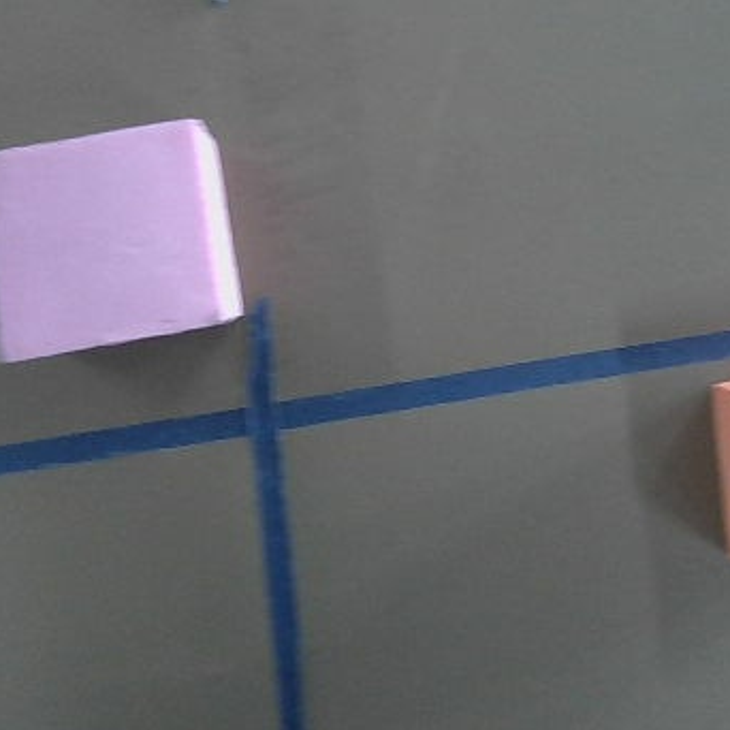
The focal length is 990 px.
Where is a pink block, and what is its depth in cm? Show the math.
Pixel: (107, 237)
Endpoints: (87, 137), (121, 339)
Size in pixels = sqrt((121 - 87)^2 + (339 - 137)^2) = 205 px
Physical size: about 6.0 cm
Distance = focal length * physical size / size in pixels = 990 * 6.0 / 205 = 29.0 cm
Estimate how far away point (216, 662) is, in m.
0.341
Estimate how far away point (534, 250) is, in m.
0.360
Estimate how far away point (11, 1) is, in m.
0.346
